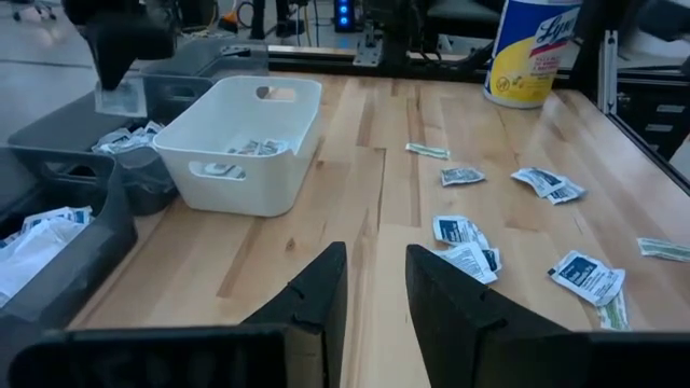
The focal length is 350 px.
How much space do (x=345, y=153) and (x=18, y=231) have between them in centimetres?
36.8

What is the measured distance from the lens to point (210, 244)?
35.9cm

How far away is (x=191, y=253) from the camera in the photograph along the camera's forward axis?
348 millimetres

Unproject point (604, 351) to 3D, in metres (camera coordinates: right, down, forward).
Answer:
(0.027, 0.016, 0.036)

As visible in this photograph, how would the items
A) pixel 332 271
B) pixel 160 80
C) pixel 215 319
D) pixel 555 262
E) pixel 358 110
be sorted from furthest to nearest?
1. pixel 358 110
2. pixel 160 80
3. pixel 555 262
4. pixel 215 319
5. pixel 332 271

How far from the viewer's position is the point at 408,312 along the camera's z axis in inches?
11.81

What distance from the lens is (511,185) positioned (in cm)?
43.7

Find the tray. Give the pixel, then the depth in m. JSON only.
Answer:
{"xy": [238, 146], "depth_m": 0.501}

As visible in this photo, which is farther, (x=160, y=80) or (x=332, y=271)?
(x=160, y=80)

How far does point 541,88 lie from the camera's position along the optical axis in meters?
0.602

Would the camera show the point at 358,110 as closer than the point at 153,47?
No

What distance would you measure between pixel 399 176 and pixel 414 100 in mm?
237

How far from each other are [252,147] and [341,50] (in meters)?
0.424

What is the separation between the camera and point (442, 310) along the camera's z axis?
2.99 inches

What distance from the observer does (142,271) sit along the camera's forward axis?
1.088 ft

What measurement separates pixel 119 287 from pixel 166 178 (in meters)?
0.130

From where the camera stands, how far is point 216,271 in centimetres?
33.3

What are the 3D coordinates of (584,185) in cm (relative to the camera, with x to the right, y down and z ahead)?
(30.0, -1.5, 43.8)
